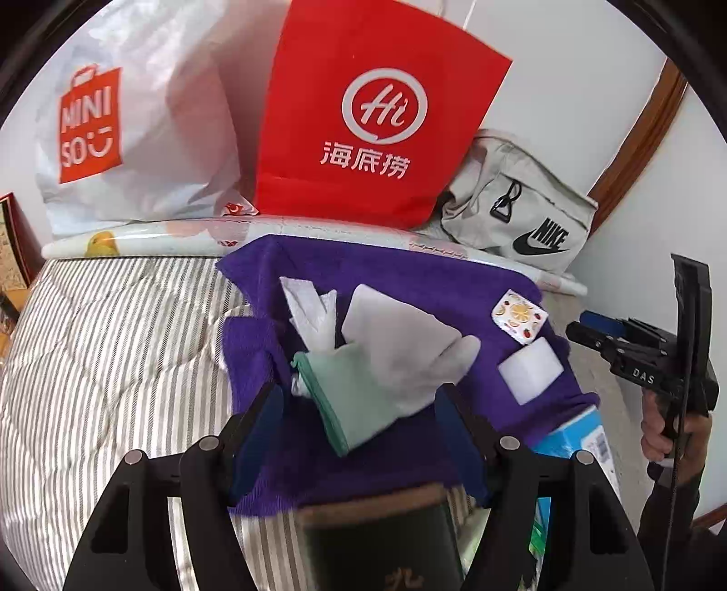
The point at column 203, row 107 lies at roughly 6.4 in from the camera.
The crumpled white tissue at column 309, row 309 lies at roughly 8.2 in from the camera.
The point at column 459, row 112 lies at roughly 8.8 in from the camera.
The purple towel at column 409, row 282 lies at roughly 11.3 in from the camera.
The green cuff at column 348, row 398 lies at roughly 7.0 in from the camera.
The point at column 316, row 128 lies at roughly 9.0 in from the camera.
